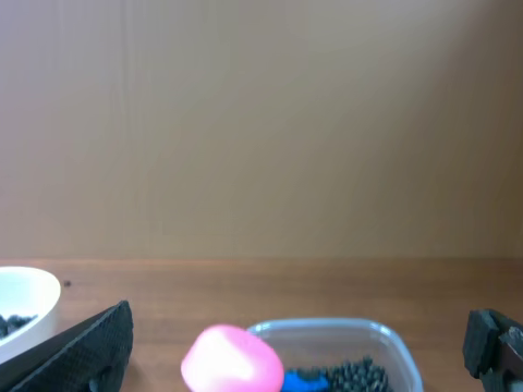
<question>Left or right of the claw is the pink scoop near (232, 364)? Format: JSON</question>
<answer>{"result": "left"}</answer>
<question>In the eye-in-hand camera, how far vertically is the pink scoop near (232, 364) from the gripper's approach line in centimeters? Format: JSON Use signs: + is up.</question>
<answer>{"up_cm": -12.6}</answer>
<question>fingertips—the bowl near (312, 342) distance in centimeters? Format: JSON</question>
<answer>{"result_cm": 28.6}</answer>
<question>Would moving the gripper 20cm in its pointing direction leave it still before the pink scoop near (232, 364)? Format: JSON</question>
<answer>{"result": false}</answer>
